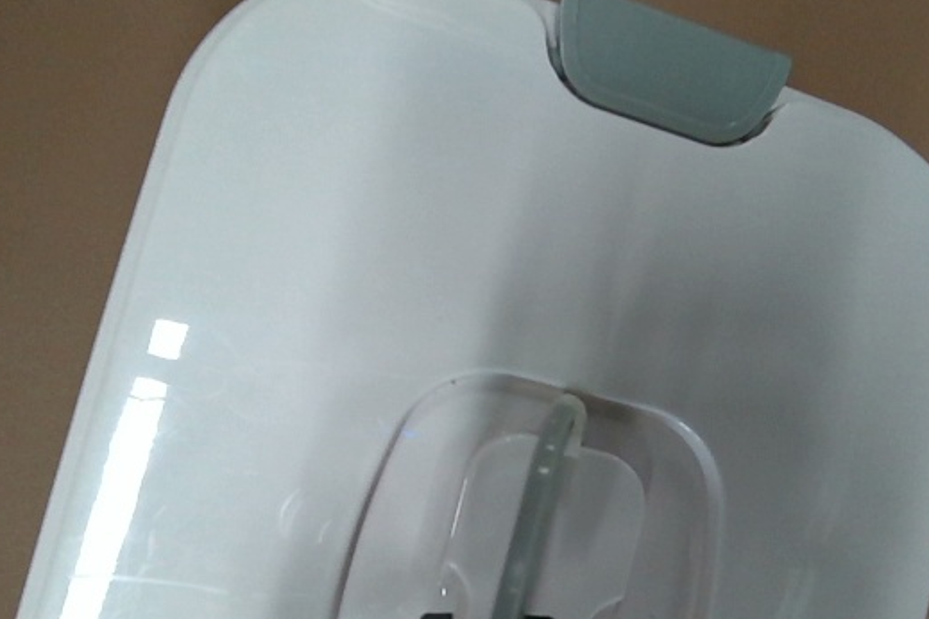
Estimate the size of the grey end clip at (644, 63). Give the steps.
Real size ≈ 7.3 cm
Edge pixels: (557, 32), (770, 110)
Apparent size = √((770 - 557)² + (110 - 32)²) = 227 px
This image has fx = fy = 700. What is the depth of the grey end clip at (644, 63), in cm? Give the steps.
Distance = focal length × real size / apparent size = 700 × 7.3 / 227 = 22.5 cm
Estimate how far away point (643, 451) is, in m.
0.22
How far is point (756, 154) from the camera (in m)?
0.22
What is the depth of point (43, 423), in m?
0.30
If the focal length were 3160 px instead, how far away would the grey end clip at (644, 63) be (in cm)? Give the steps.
Distance = focal length × real size / apparent size = 3160 × 7.3 / 227 = 101.6 cm
